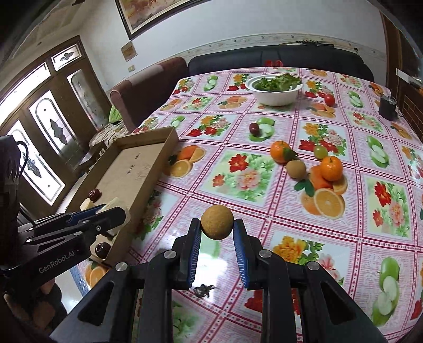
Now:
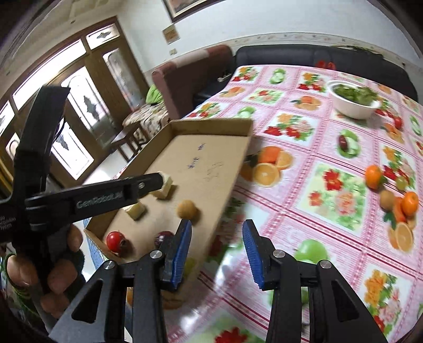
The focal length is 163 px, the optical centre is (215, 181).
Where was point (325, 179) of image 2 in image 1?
[229, 163]
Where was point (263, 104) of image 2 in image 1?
[193, 111]
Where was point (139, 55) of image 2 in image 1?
[100, 74]
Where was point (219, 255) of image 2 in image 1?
[142, 233]
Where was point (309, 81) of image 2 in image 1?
[238, 82]
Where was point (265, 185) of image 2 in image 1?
[178, 176]
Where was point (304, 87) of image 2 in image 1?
[234, 88]
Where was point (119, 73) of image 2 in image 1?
[82, 94]
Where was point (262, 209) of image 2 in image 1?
[173, 195]
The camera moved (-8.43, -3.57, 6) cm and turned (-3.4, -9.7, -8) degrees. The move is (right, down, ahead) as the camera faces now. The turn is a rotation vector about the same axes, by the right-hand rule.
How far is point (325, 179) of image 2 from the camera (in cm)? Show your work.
Same point in image 1: (229, 163)
Lens distortion: too large to triangulate
Depth by eye ≈ 19.7 cm
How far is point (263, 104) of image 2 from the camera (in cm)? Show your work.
Same point in image 1: (193, 111)
Lens distortion: too large to triangulate
Depth by eye ≈ 37.9 cm
